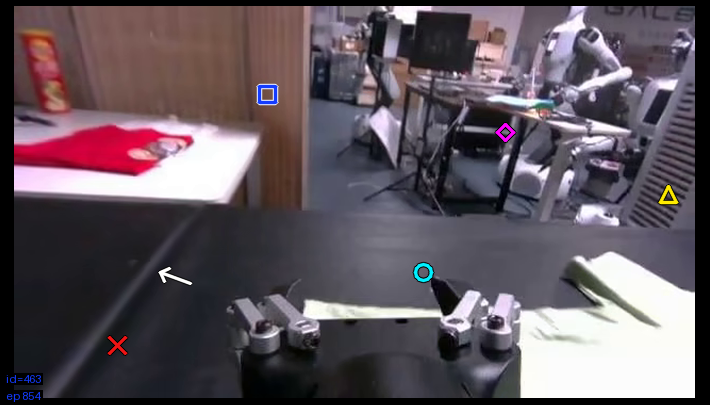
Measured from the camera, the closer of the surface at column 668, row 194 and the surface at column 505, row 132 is the surface at column 668, row 194.
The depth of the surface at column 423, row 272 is 0.449 metres.
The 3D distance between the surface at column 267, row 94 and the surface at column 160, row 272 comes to 0.856 metres.
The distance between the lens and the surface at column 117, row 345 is 0.308 metres.
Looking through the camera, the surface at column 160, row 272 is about 0.403 metres away.
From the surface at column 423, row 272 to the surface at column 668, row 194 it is 1.347 metres.
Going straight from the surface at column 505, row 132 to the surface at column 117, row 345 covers 3.968 metres.
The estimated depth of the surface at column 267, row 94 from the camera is 1.139 metres.
